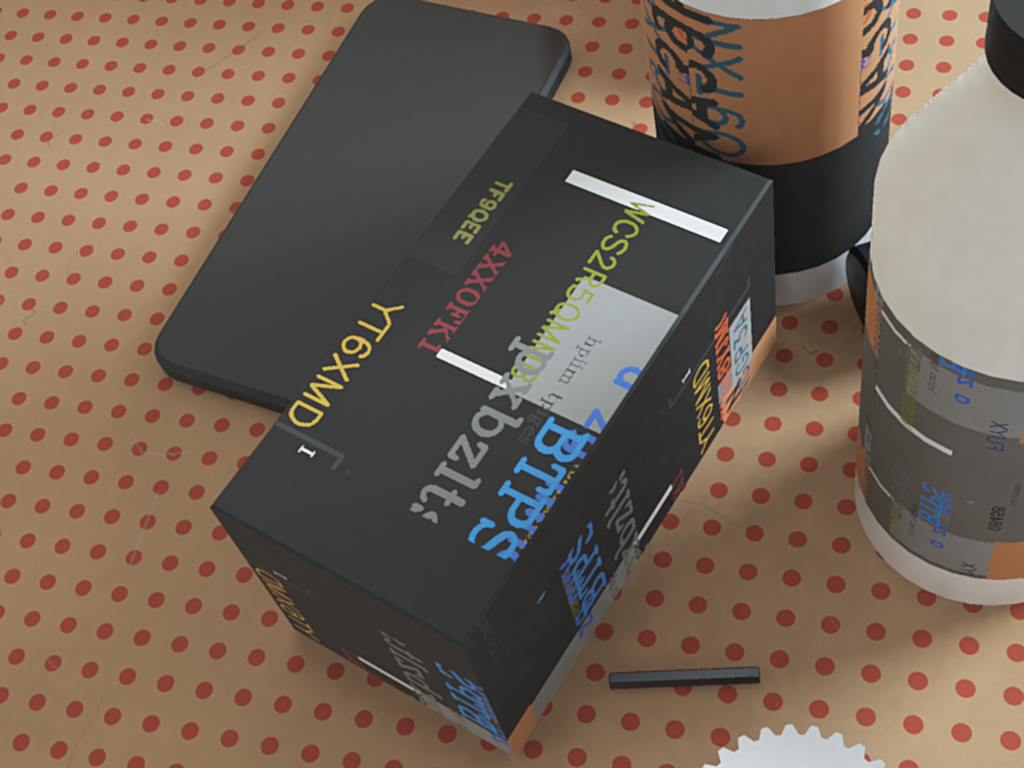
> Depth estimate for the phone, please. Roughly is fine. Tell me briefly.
Roughly 470 mm.
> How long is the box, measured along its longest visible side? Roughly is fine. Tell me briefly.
About 153 mm, I think.
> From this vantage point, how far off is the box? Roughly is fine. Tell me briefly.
Depth: 343 mm.
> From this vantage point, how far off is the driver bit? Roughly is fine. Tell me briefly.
I'd estimate 375 mm.
